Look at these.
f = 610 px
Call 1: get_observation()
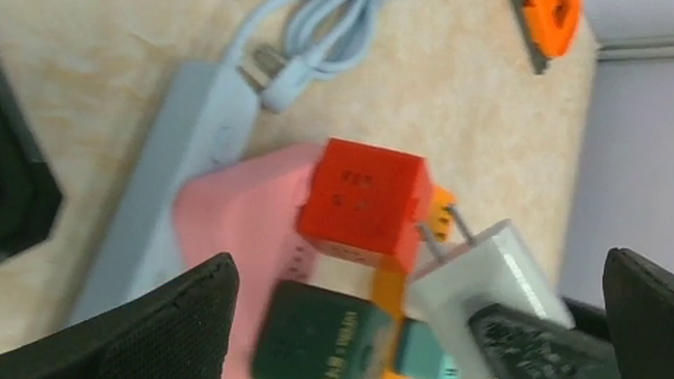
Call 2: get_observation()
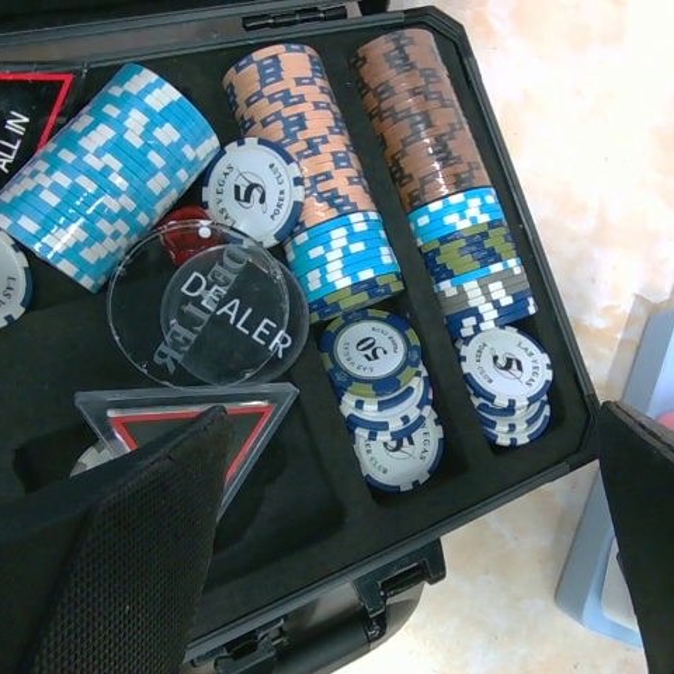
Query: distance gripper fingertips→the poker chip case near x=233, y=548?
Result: about 108 mm
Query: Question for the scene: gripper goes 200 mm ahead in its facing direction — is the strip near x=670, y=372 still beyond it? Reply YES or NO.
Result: NO
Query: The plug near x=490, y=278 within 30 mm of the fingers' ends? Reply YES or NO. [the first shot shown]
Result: NO
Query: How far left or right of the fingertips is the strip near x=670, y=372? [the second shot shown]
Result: right 133 mm
